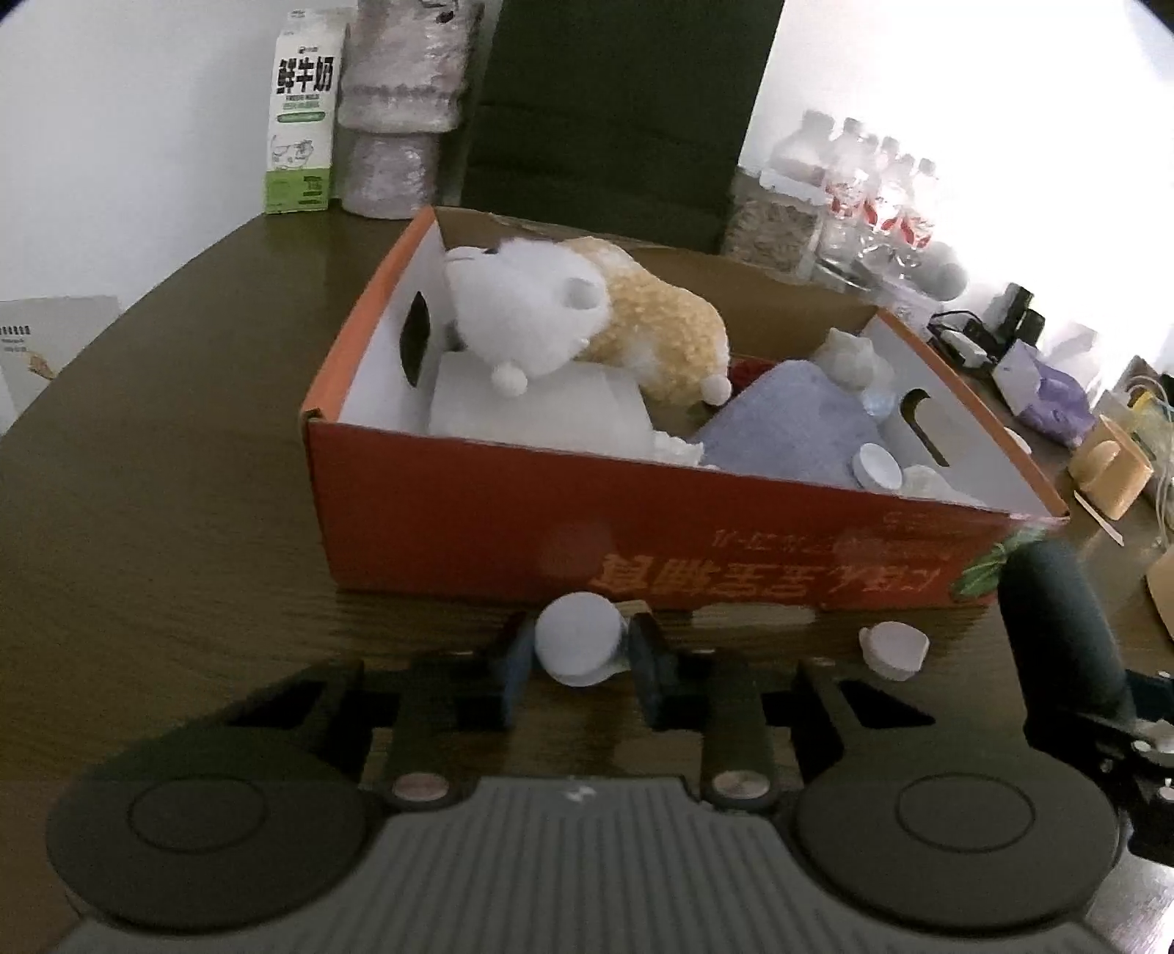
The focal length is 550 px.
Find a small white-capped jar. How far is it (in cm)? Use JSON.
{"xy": [577, 627], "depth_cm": 16.2}
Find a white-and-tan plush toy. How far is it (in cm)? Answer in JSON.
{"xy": [587, 315], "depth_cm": 19.1}
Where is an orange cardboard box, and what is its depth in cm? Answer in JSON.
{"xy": [587, 514], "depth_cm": 15.4}
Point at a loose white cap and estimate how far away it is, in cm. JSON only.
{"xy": [891, 649], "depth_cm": 19.0}
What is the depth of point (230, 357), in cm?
26.5
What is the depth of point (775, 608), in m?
0.211
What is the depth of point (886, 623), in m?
0.203
